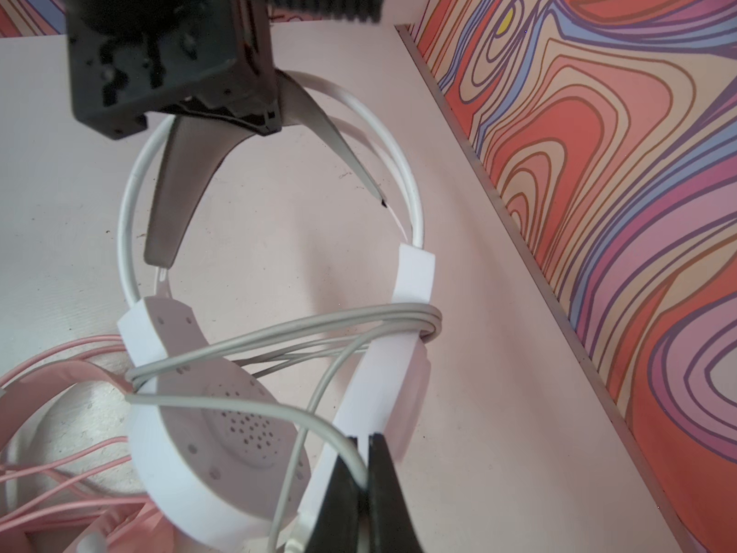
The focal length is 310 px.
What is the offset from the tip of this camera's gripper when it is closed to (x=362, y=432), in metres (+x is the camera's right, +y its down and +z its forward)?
(0.000, 0.006, 0.025)

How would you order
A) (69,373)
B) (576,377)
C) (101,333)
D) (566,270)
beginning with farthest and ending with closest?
(566,270)
(576,377)
(101,333)
(69,373)

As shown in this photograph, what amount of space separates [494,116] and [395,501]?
0.540 m

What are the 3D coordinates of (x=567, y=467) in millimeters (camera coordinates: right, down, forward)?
(230, 207, 363)

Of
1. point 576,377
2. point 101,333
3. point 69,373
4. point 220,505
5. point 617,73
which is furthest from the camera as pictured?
point 576,377

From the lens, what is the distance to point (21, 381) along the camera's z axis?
0.248m

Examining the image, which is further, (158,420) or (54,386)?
(54,386)

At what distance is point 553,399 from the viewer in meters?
0.389

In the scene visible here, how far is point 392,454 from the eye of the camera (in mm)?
128

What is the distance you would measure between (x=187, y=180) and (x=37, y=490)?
0.300m

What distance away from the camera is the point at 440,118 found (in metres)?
0.524

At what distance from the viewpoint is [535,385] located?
15.35 inches

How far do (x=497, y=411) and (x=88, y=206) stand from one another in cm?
52.7

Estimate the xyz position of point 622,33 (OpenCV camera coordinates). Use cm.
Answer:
(26.6, -23.8, 32.6)

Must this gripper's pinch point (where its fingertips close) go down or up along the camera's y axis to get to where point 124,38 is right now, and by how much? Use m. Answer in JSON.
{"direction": "up", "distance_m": 0.128}

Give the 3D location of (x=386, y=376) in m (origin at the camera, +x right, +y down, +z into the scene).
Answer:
(0.007, 0.040, 0.134)

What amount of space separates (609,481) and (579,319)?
18.4 cm

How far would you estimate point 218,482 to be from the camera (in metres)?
0.132

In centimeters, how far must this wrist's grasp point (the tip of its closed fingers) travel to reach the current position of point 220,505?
7.6

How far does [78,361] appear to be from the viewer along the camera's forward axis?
26.1cm

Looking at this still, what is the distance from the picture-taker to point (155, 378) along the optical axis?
148 mm

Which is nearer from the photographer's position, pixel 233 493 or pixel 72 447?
pixel 233 493

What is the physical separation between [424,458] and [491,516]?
0.287 ft

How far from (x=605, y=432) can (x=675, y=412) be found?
76 millimetres

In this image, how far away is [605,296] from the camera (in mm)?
406

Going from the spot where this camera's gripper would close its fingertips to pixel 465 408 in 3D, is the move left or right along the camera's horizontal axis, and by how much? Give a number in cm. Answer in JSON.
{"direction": "right", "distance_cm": 11.4}

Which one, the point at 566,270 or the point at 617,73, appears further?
the point at 566,270
